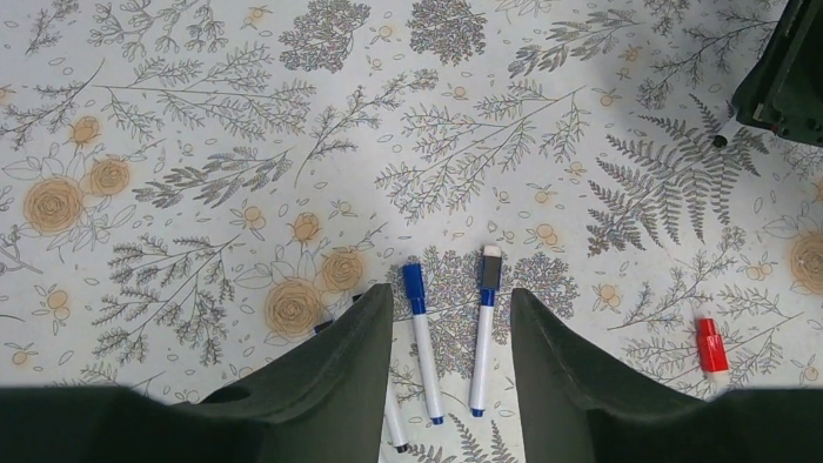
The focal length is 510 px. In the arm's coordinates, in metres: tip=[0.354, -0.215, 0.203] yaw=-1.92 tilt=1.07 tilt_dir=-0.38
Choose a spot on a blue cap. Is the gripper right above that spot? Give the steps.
Blue cap: pixel (413, 269)
Spot straight below the gripper: (445, 316)
Gap right in the picture ≈ -0.022 m
Gap up in the picture ≈ 0.030 m
Picture right, in the arm's axes = (cos(yaw), sin(yaw)) = (cos(-1.92), sin(-1.92)) = (-0.342, -0.940)
Picture up, in the arm's axes = (-sin(yaw), cos(yaw)) = (0.940, -0.342)
Move = gap right × picture right + gap up × picture up = -0.022 × (-0.342, -0.940) + 0.030 × (0.940, -0.342) = (0.036, 0.010) m
Goal = tip + move = (0.354, -0.215) + (0.036, 0.010) = (0.390, -0.205) m
Length of the move = √(0.036² + 0.010²) = 0.037 m
Lined up (within 0.02 m)? 0.037 ≥ 0.02, so no
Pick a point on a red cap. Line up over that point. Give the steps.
Red cap: pixel (710, 340)
Spot straight below the gripper: (445, 316)
Gap right in the picture ≈ 0.176 m
Gap up in the picture ≈ -0.016 m
Picture right, in the arm's axes = (cos(yaw), sin(yaw)) = (cos(-1.92), sin(-1.92)) = (-0.342, -0.940)
Picture up, in the arm's axes = (-sin(yaw), cos(yaw)) = (0.940, -0.342)
Move = gap right × picture right + gap up × picture up = 0.176 × (-0.342, -0.940) + (-0.016) × (0.940, -0.342) = (-0.075, -0.160) m
Goal = tip + move = (0.354, -0.215) + (-0.075, -0.160) = (0.279, -0.375) m
Length of the move = √((-0.075)² + (-0.160)²) = 0.177 m
Lined up already (within 0.02 m)? 0.177 ≥ 0.02, so no
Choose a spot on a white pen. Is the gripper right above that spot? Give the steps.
White pen: pixel (492, 252)
Spot straight below the gripper: (445, 316)
Gap right in the picture ≈ 0.031 m
Gap up in the picture ≈ 0.043 m
Picture right, in the arm's axes = (cos(yaw), sin(yaw)) = (cos(-1.92), sin(-1.92)) = (-0.342, -0.940)
Picture up, in the arm's axes = (-sin(yaw), cos(yaw)) = (0.940, -0.342)
Move = gap right × picture right + gap up × picture up = 0.031 × (-0.342, -0.940) + 0.043 × (0.940, -0.342) = (0.030, -0.044) m
Goal = tip + move = (0.354, -0.215) + (0.030, -0.044) = (0.384, -0.259) m
Length of the move = √(0.030² + (-0.044)²) = 0.053 m
Lined up (within 0.02 m)? 0.053 ≥ 0.02, so no
